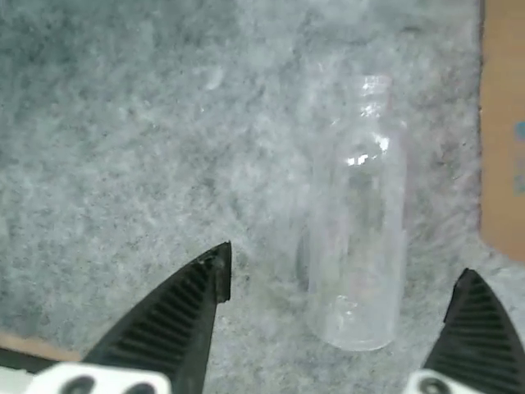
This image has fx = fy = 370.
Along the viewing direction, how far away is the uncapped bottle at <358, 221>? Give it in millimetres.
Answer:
around 185 mm
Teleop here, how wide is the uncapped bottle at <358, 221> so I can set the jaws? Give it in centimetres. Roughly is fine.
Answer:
around 5 cm
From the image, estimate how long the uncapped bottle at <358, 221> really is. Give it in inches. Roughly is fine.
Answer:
around 6 in
